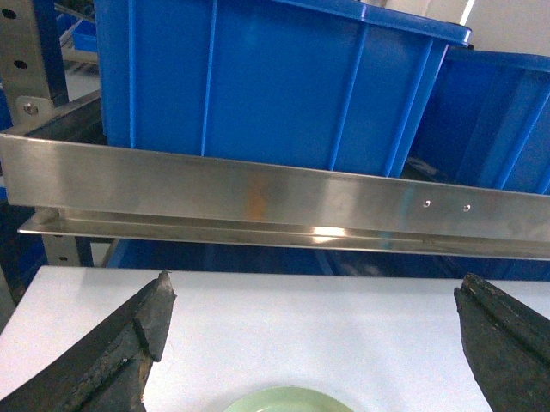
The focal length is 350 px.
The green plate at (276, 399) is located 10.7 in from the end effector's fingertips.
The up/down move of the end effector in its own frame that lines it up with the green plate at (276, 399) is 9.7 in down.
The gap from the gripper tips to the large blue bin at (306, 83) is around 10.4 in.
